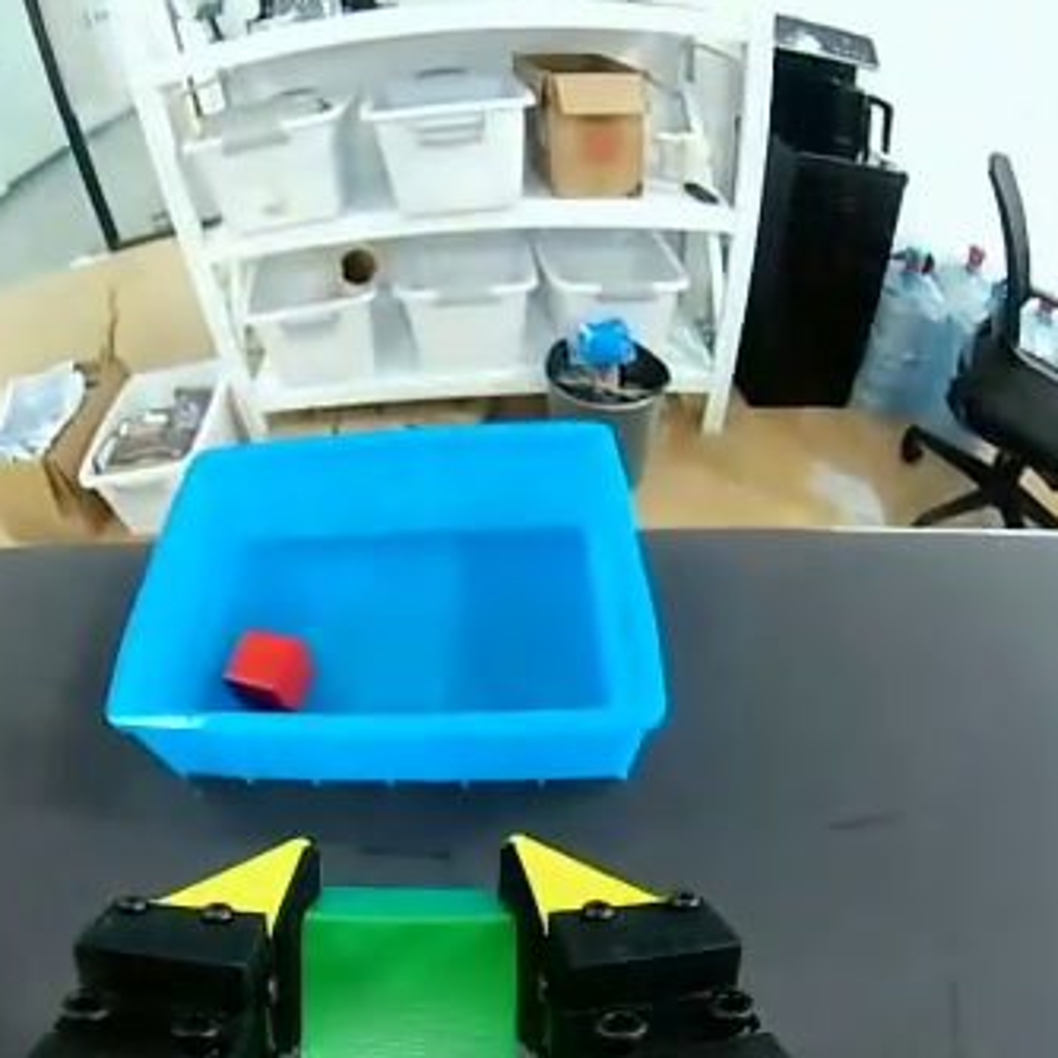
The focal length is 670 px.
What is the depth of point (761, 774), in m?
0.278
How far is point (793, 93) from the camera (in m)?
0.983
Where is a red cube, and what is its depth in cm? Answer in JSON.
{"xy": [267, 673], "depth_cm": 30.3}
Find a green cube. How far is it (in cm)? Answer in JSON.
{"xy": [407, 989], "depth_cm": 8.6}
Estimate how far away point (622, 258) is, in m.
1.365
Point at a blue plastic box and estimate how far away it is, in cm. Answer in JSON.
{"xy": [457, 581], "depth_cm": 36.1}
